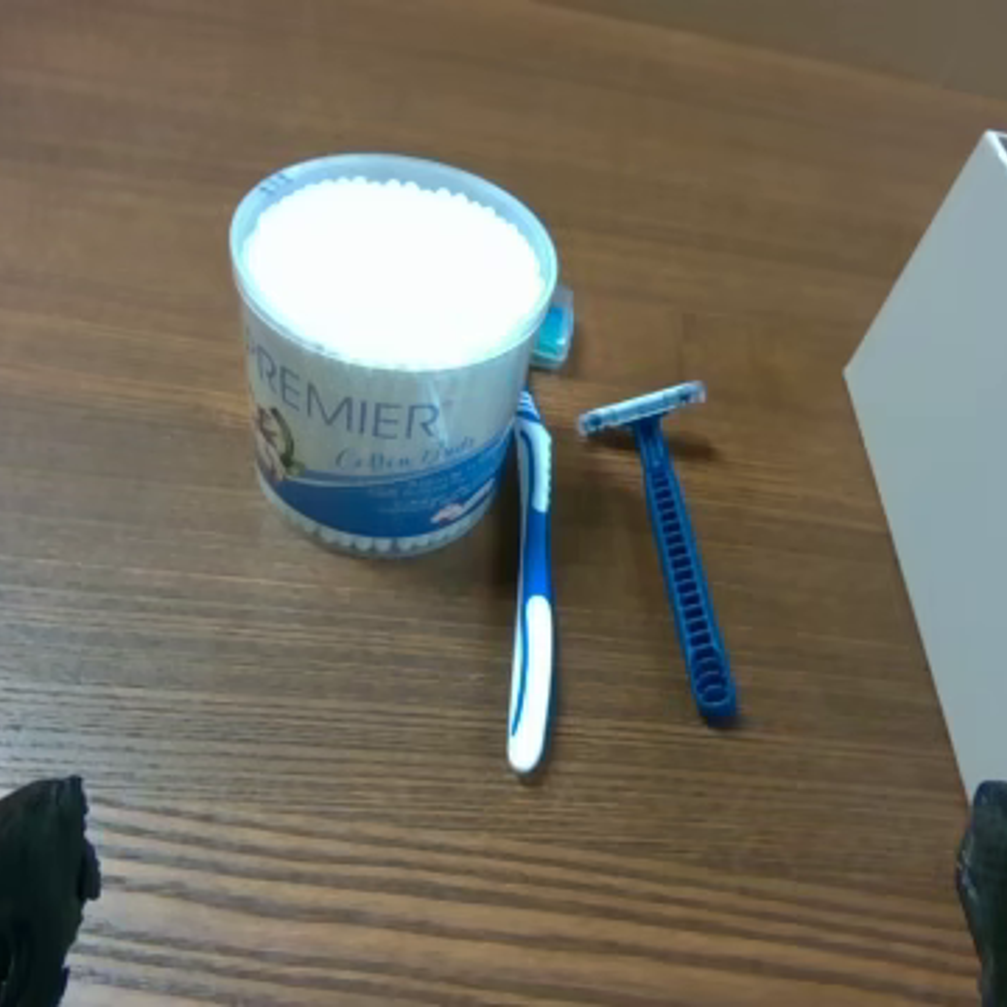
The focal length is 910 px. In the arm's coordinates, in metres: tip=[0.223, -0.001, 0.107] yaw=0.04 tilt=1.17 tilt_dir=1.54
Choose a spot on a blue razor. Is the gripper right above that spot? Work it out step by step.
Blue razor: at (636, 415)
Going straight down, the gripper lands: below the picture
Offset right in the picture ≈ 0.052 m
Offset up in the picture ≈ 0.180 m
Picture right, in the arm's axes = (cos(yaw), sin(yaw)) = (cos(0.04), sin(0.04)) = (0.999, 0.040)
Picture up, in the arm's axes = (-sin(yaw), cos(yaw)) = (-0.040, 0.999)
Move = offset right × picture right + offset up × picture up = 0.052 × (0.999, 0.040) + 0.180 × (-0.040, 0.999) = (0.045, 0.182) m
New position = tip + move = (0.223, -0.001) + (0.045, 0.182) = (0.268, 0.181) m
Distance to move = √(0.045² + 0.182²) = 0.187 m
Lined up (within 0.02 m)? 0.187 ≥ 0.02, so no
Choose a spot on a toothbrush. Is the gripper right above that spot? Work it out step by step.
Toothbrush: at (532, 669)
Going straight down, the gripper lands: below the picture
Offset right in the picture ≈ 0.019 m
Offset up in the picture ≈ 0.083 m
Picture right, in the arm's axes = (cos(yaw), sin(yaw)) = (cos(0.04), sin(0.04)) = (0.999, 0.040)
Picture up, in the arm's axes = (-sin(yaw), cos(yaw)) = (-0.040, 0.999)
Move = offset right × picture right + offset up × picture up = 0.019 × (0.999, 0.040) + 0.083 × (-0.040, 0.999) = (0.016, 0.084) m
New position = tip + move = (0.223, -0.001) + (0.016, 0.084) = (0.239, 0.083) m
Distance to move = √(0.016² + 0.084²) = 0.086 m
Lined up (within 0.02 m)? 0.086 ≥ 0.02, so no
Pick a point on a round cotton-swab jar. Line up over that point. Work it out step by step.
Round cotton-swab jar: at (395, 264)
Going straight down, the gripper lands: below the picture
Offset right in the picture ≈ -0.027 m
Offset up in the picture ≈ 0.151 m
Picture right, in the arm's axes = (cos(yaw), sin(yaw)) = (cos(0.04), sin(0.04)) = (0.999, 0.040)
Picture up, in the arm's axes = (-sin(yaw), cos(yaw)) = (-0.040, 0.999)
Move = offset right × picture right + offset up × picture up = -0.027 × (0.999, 0.040) + 0.151 × (-0.040, 0.999) = (-0.033, 0.150) m
New position = tip + move = (0.223, -0.001) + (-0.033, 0.150) = (0.190, 0.149) m
Distance to move = √((-0.033)² + 0.150²) = 0.154 m
Lined up already (within 0.02 m)? 0.154 ≥ 0.02, so no
